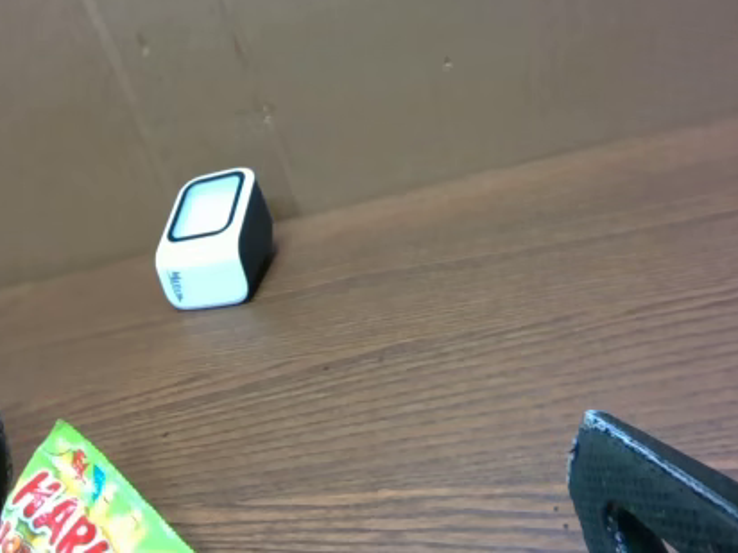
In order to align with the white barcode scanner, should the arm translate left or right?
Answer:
left
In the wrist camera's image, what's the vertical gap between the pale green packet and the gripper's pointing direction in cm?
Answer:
down 20.2 centimetres
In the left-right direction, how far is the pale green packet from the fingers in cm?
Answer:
left 11.8 centimetres
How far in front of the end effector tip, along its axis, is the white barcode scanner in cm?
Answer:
39.0 centimetres
